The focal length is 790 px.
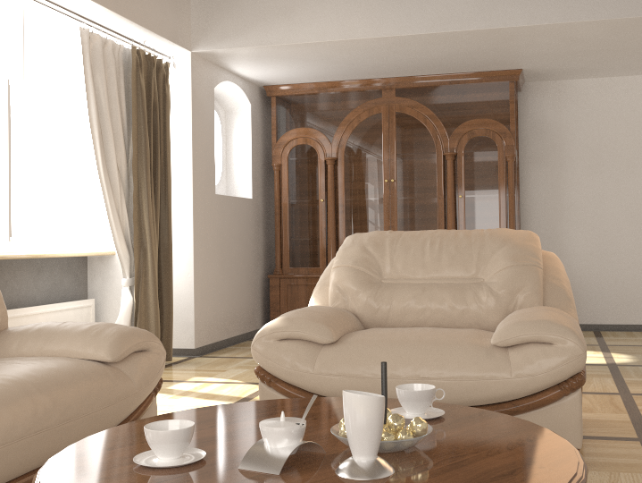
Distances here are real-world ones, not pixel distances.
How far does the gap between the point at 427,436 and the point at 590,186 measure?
19.0ft

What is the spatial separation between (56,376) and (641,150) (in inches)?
234

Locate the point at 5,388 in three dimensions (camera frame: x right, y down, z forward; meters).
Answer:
(-0.87, 0.41, 2.26)

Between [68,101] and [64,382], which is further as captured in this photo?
[68,101]

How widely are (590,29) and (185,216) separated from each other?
3246 mm

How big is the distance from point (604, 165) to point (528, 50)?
162 centimetres

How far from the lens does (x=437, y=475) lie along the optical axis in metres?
1.53

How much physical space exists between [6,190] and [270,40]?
225 cm

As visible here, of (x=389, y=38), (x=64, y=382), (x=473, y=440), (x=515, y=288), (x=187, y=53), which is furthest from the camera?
(x=187, y=53)

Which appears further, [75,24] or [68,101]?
[68,101]

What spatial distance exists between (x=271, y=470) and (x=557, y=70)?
592 centimetres

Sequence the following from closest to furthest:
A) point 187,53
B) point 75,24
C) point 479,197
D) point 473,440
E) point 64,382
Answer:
point 473,440 → point 64,382 → point 75,24 → point 187,53 → point 479,197

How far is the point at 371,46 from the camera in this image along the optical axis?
5.90 m

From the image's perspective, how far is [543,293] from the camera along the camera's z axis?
3.49m

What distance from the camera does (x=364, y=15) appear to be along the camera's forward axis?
5643 mm

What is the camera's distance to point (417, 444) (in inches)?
69.5

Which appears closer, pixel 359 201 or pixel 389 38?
pixel 389 38

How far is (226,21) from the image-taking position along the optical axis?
595cm

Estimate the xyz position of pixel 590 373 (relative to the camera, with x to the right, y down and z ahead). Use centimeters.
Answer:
(168, 82, 488)

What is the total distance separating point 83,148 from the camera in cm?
630

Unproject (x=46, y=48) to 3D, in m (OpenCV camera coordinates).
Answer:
(-2.02, -1.42, 5.92)

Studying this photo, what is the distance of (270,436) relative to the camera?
5.35 feet

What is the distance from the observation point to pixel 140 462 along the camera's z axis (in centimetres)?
167
